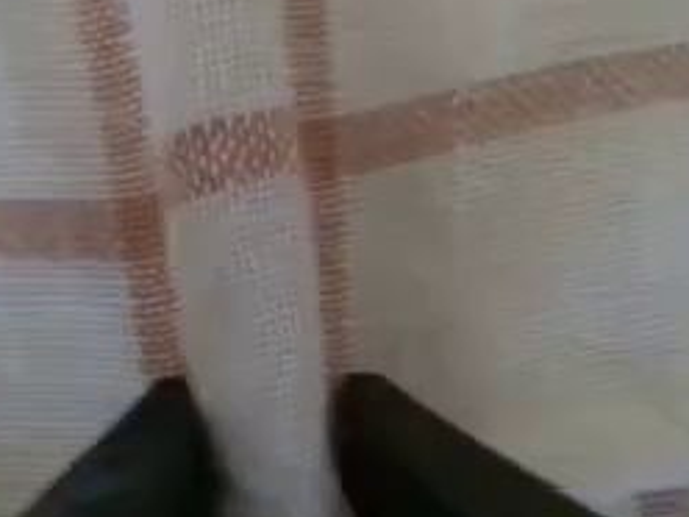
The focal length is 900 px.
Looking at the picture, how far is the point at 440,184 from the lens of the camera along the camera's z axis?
11.2 centimetres

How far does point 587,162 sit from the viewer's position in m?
0.115

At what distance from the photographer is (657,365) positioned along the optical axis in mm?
114

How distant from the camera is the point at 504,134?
11.4cm

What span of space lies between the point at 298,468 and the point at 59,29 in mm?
60

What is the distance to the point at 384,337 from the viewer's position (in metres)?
0.110

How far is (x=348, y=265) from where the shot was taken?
0.110 meters

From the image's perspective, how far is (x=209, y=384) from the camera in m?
0.096

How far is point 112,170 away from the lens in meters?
0.108

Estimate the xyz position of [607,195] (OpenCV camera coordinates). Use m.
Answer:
(0.030, -0.007, 0.115)

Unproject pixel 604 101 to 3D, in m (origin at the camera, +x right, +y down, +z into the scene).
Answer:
(0.031, -0.019, 0.117)

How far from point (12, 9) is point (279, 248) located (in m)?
0.046

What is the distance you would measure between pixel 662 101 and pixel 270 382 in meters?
0.060

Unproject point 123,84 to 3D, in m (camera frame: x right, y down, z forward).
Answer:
(-0.027, -0.021, 0.108)

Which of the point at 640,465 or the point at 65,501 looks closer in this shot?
the point at 65,501

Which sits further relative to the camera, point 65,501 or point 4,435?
point 4,435

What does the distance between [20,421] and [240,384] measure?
0.100 ft

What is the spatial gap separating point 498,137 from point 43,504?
2.77 inches

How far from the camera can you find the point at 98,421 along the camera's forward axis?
10.7 centimetres

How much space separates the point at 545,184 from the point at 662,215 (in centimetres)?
1.4
